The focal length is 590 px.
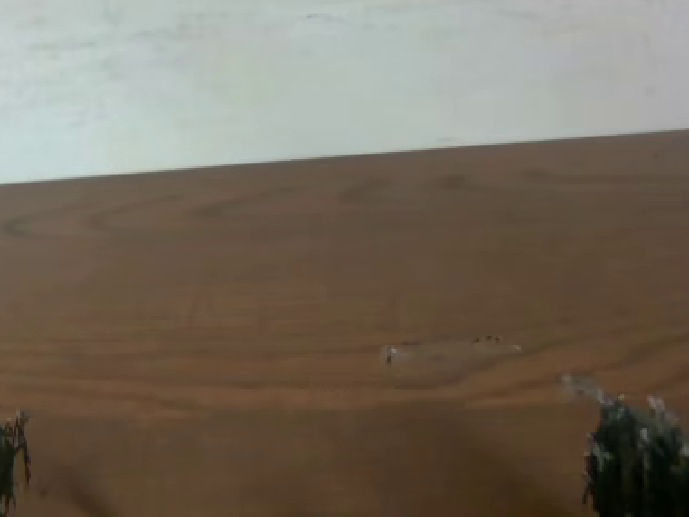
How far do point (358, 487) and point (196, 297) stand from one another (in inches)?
7.72

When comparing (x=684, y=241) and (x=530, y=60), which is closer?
(x=684, y=241)

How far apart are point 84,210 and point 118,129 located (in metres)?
0.099

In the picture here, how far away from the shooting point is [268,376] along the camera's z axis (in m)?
0.349

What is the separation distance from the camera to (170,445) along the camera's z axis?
0.308 metres

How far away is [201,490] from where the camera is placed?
0.935 feet

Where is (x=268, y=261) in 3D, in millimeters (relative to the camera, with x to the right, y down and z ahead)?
(-60, 2, 456)

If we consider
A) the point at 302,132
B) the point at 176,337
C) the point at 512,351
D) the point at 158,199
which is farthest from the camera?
the point at 302,132

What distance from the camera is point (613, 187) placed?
20.73 inches

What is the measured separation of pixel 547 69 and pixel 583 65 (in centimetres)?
3.3

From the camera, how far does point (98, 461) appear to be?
300 mm

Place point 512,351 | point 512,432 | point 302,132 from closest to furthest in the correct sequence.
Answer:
point 512,432, point 512,351, point 302,132

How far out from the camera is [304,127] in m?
0.599

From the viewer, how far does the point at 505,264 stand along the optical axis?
436mm

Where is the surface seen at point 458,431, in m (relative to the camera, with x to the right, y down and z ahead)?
(0.058, 0.089, 0.311)

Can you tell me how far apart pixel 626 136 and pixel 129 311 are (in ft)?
1.661

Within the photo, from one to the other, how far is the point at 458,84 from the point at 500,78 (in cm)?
4.0

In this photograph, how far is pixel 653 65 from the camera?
0.583 metres

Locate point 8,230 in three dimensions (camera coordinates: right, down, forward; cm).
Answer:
(-31.9, -2.6, 52.5)

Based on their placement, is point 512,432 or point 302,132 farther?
point 302,132

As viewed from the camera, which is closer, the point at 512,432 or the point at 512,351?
the point at 512,432

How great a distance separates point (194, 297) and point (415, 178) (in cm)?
25.0

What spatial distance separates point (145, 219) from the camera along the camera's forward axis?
0.527 m
